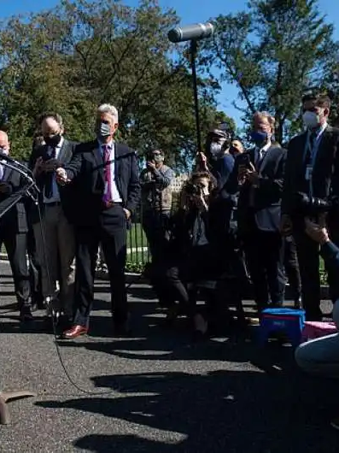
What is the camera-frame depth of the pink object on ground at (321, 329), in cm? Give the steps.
Opposite edges: (302, 330), (337, 331)
Real size across the line of sight ~ 25.8 cm
Size in the image = sqrt((337 - 302)**2 + (331 - 330)**2) = 35 px
Focal length ~ 640 px
Distance = focal length * real size / size in the image = 640 * 25.8 / 35 = 471.8 cm
